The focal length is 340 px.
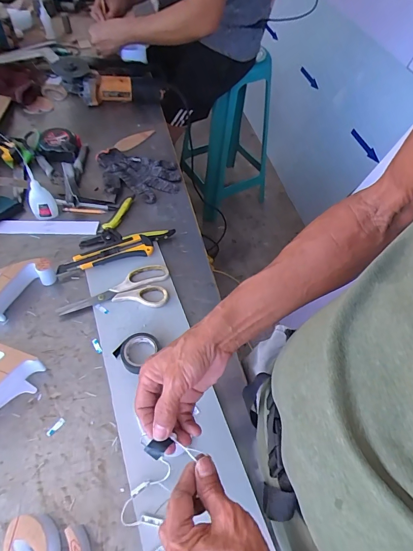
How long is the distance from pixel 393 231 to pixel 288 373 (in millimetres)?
203

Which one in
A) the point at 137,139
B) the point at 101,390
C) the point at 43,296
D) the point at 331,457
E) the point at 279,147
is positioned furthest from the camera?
the point at 279,147

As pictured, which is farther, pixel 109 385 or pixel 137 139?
pixel 137 139

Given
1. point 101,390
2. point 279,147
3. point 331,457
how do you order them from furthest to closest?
1. point 279,147
2. point 101,390
3. point 331,457

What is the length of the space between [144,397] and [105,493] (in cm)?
14.5

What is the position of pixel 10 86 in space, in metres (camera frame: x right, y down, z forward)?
(-0.529, -0.512, 0.921)

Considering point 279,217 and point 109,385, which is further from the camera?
point 279,217

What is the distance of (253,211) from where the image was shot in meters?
1.765

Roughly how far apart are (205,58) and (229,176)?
91.8 centimetres

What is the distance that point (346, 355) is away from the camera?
264 millimetres

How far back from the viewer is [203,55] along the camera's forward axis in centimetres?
107.3

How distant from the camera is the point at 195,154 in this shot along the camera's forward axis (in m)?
1.819

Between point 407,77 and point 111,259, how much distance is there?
1826 millimetres

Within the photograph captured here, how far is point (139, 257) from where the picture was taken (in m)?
0.615

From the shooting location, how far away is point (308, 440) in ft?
0.859

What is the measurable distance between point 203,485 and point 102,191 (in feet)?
1.917

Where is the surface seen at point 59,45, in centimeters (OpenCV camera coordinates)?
(-45.2, -70.8, 104.8)

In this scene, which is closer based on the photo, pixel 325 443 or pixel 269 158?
pixel 325 443

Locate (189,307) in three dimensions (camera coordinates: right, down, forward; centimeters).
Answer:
(-2.8, 5.4, 56.9)

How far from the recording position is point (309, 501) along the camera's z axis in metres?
0.252

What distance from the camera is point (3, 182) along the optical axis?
68.1 centimetres

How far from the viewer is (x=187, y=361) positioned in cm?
35.0

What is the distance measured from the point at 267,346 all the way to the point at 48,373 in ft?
1.056
